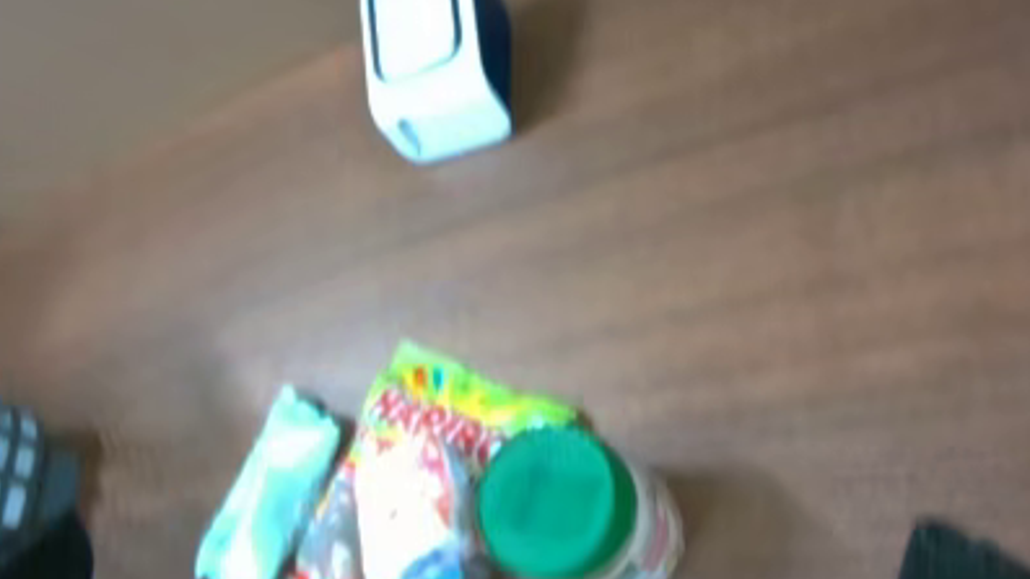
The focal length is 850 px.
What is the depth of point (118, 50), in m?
0.73
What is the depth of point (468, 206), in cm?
56.8
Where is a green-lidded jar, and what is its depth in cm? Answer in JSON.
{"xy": [579, 517], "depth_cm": 33.7}
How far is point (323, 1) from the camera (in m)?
0.69
